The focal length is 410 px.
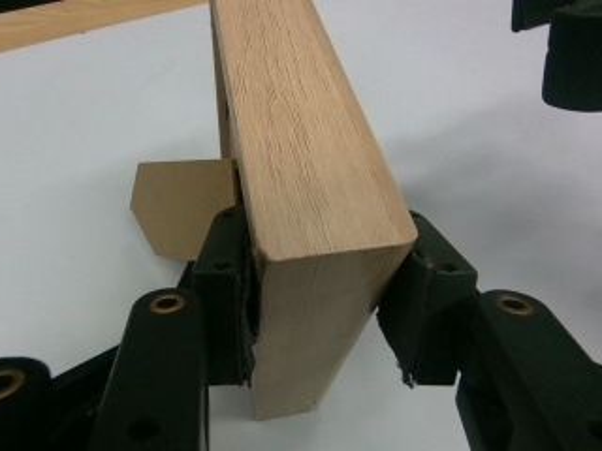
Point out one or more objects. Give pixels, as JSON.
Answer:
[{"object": "brown back stand", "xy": [183, 205]}]

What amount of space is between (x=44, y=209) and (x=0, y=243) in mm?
26

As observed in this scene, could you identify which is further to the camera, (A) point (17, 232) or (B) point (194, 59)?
(B) point (194, 59)

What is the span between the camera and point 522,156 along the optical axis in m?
0.28

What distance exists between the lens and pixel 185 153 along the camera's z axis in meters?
0.24

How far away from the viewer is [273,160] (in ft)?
0.22

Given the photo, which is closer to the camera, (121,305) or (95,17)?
(121,305)

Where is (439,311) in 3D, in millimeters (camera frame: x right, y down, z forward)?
(23, 14, 70)

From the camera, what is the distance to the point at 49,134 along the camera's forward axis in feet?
0.77

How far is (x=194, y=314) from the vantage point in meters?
0.07

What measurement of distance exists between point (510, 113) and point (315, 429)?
0.26 meters

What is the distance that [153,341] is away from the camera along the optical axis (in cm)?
6.1

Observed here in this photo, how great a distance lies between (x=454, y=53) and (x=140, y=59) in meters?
0.25

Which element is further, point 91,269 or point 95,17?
point 95,17

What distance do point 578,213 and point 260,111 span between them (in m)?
0.25

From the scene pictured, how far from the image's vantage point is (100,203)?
209mm

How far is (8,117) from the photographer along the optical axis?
23.7 cm

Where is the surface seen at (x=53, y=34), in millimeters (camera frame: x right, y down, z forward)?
(-207, -159, 327)
